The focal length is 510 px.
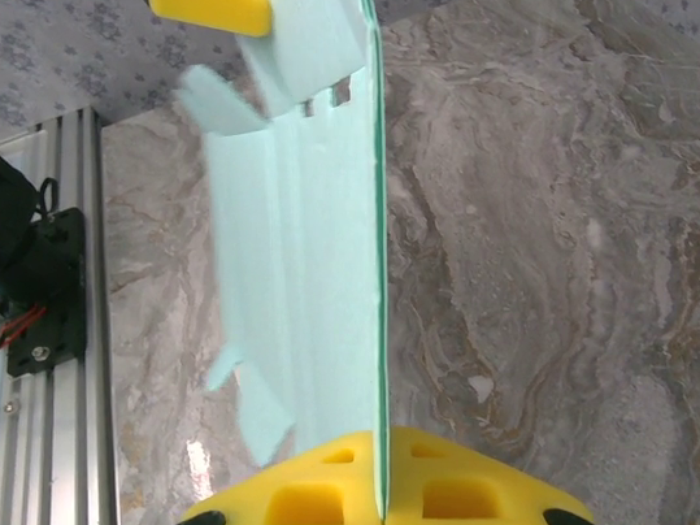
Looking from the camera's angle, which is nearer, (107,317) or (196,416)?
(196,416)

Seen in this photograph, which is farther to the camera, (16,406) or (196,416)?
(16,406)

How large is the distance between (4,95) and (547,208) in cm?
70.3

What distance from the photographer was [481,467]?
7.4cm

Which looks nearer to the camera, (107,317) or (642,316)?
(642,316)

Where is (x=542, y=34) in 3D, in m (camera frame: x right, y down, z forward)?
(0.244, -0.289, 0.627)

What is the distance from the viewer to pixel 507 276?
43.9cm

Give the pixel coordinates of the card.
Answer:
(304, 248)

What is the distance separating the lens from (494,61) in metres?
0.613

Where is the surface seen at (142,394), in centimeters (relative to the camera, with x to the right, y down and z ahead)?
(-17.9, 11.4, 44.7)

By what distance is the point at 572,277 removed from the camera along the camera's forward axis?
0.425m

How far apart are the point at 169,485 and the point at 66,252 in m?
0.285

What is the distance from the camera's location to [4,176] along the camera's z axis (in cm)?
44.8

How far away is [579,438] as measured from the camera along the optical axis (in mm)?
351

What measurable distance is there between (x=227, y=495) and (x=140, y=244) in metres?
0.528

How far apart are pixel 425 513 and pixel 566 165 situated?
493mm

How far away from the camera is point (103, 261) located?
0.551m

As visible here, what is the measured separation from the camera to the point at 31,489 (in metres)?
0.419
